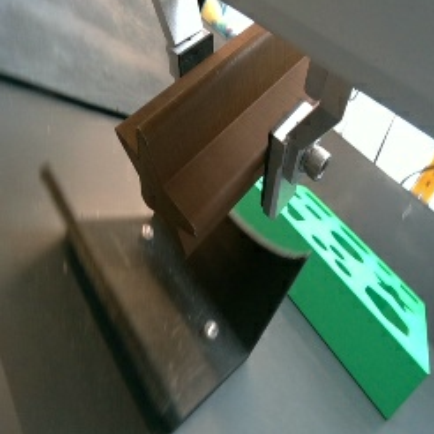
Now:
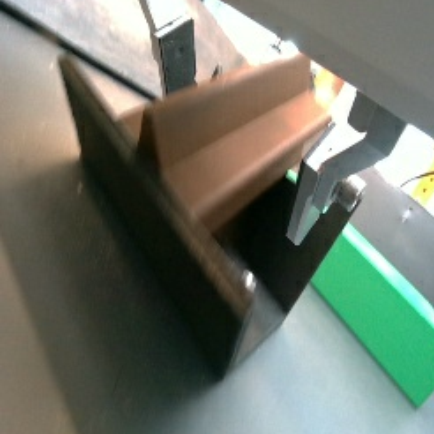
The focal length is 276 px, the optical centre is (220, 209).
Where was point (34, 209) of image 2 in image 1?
[25, 304]
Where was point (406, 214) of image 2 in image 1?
[406, 211]
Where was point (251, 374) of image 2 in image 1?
[203, 419]
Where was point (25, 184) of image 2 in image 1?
[18, 280]
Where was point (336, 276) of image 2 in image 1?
[314, 296]
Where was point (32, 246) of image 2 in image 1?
[21, 341]
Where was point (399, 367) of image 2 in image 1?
[371, 382]
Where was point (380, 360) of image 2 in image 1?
[354, 375]
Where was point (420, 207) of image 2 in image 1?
[421, 202]
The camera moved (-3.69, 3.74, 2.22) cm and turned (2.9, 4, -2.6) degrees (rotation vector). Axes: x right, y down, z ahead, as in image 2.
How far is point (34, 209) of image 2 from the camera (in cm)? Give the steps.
Same point in image 1: (25, 304)
Lens distortion: small, but non-square pixels can throw off triangulation
Depth: about 10.5 cm
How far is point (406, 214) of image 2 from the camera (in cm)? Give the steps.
Same point in image 1: (406, 211)
Lens distortion: small
With the camera's turn undone = (406, 211) rotated by (-2.9, -4, 2.6) degrees = (379, 232)
Parallax in x = 379 - 406 = -27 px
Pixels from centre = 379 - 220 = 159 px
Depth = (focal length * move right - pixels from centre * move ahead) / parallax = (276 * (-3.69) - 159 * 2.22) / (-27) = (-1018.44 - 352.98) / (-27) = -1371.42 / (-27) = 50.8 cm
